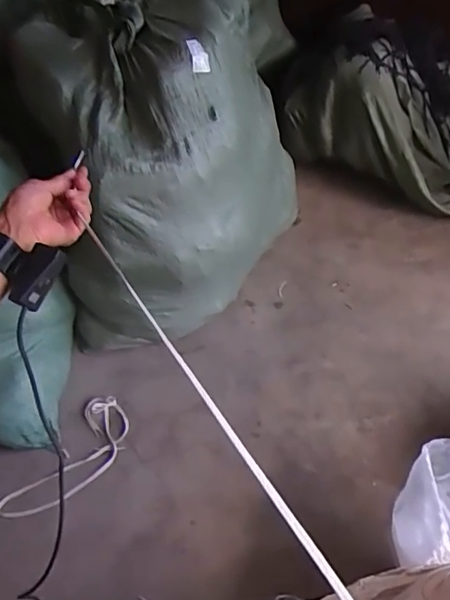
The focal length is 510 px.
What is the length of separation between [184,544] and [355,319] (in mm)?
711

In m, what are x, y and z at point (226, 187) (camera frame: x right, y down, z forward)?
(0.003, -0.240, 1.099)

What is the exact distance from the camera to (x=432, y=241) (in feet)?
4.927

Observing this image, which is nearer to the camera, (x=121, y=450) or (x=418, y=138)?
(x=121, y=450)

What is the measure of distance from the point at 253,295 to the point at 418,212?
0.609 metres

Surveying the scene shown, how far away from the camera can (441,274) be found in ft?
4.659

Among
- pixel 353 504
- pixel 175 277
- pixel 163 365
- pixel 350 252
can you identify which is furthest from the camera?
pixel 350 252

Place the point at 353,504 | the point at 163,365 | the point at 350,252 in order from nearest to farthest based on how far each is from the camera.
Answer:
the point at 353,504 < the point at 163,365 < the point at 350,252

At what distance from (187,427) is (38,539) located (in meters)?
0.363

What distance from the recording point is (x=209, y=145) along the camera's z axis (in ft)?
3.353

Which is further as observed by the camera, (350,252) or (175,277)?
(350,252)

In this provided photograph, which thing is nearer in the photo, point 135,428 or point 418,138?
point 135,428

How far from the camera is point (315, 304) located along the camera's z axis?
141.2 cm

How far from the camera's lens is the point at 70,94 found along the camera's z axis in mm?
1026

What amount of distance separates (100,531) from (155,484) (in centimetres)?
13.5

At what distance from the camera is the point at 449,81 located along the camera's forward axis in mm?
1817

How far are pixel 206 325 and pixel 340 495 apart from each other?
515 millimetres

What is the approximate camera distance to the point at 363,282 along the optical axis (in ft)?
4.682

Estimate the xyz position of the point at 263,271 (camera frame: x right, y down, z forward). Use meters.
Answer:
(0.112, -0.081, 1.474)

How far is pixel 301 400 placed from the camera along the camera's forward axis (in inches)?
46.05

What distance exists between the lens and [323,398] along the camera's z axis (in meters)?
1.188

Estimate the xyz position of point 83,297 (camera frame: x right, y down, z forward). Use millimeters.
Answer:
(-329, -5, 1206)

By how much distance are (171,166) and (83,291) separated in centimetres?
37.8
